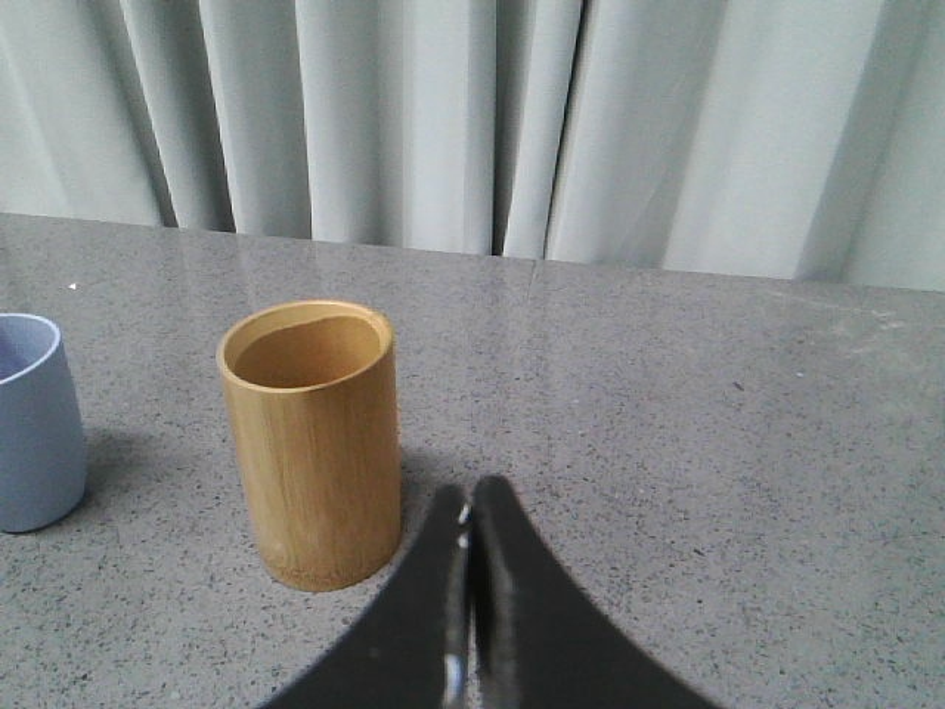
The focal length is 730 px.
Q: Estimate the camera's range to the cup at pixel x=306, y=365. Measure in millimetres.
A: ~387 mm.
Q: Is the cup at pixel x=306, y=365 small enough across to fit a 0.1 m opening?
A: Yes.
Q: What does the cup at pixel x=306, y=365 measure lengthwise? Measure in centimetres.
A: ~14.6 cm.
